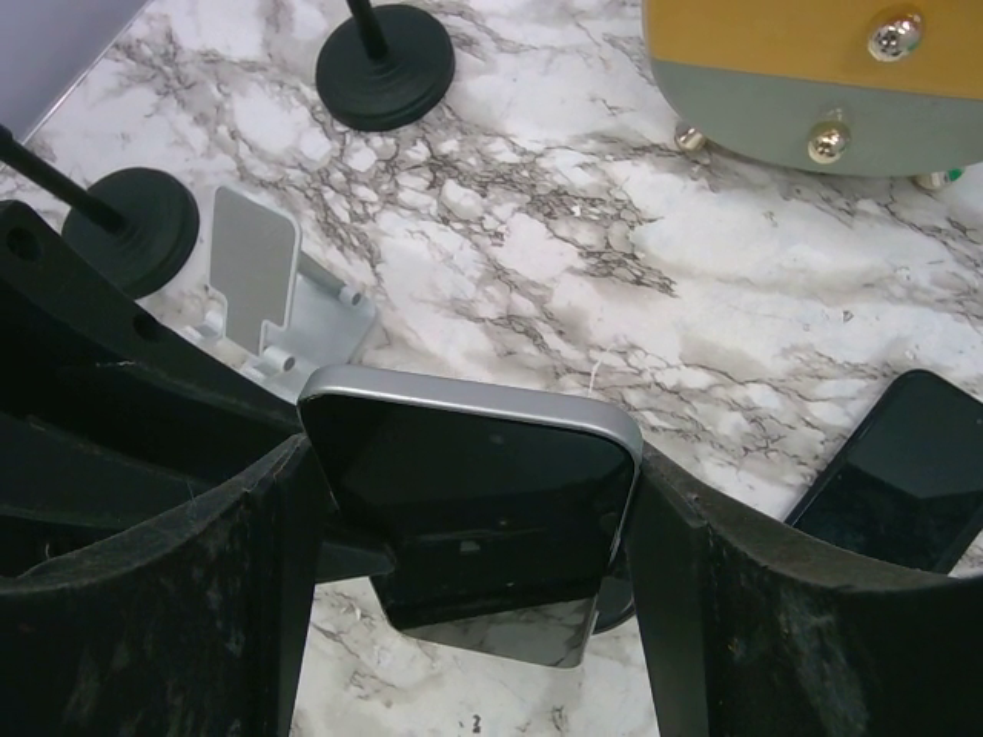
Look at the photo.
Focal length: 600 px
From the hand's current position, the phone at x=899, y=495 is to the right.
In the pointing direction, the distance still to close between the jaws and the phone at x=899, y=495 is 78 millimeters.
